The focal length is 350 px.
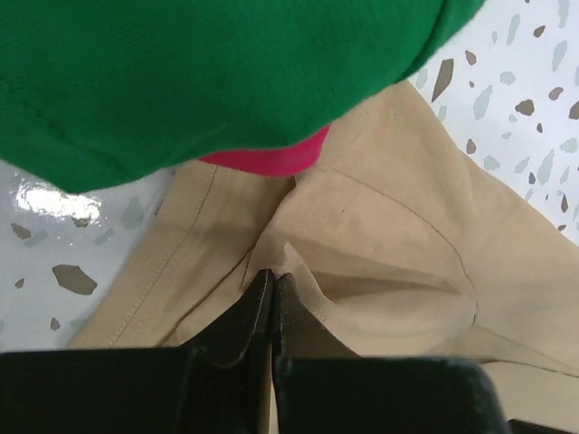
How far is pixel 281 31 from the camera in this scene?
0.052m

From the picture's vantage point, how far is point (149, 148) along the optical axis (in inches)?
2.63

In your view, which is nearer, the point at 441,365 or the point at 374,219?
the point at 441,365

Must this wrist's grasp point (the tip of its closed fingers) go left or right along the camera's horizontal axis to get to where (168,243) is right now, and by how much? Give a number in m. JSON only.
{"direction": "left", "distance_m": 0.057}

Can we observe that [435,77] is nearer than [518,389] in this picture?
Yes

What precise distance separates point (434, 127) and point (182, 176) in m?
0.149

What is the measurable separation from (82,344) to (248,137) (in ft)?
0.574

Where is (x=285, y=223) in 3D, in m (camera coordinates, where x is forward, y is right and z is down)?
(0.192, -0.005, 0.002)

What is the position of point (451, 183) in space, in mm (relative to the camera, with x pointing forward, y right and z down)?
(226, 101, -24)

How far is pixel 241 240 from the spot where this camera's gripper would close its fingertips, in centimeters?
5.2

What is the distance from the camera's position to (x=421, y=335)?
253 millimetres

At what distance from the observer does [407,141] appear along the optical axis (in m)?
0.209

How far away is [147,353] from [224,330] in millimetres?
53

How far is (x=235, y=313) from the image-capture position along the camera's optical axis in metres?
0.097

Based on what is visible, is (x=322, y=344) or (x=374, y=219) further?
(x=374, y=219)

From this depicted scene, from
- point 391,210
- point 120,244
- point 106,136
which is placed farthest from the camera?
point 391,210

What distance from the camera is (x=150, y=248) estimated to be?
0.179 meters

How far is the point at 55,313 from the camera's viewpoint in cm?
17.2

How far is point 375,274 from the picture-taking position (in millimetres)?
230

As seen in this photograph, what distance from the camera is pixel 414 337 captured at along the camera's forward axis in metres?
0.251

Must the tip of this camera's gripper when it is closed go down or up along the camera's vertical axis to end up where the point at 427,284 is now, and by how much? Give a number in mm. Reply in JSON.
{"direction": "down", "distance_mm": 22}

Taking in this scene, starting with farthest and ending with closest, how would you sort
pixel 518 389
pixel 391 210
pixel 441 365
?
pixel 518 389 → pixel 391 210 → pixel 441 365

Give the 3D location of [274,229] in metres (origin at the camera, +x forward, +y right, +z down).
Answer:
(0.192, -0.011, 0.005)

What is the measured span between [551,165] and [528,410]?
0.882 feet

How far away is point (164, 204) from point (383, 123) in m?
0.126

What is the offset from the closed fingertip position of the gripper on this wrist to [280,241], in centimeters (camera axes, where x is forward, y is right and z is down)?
(4.8, 0.0, -1.2)

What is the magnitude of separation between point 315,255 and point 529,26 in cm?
20.2
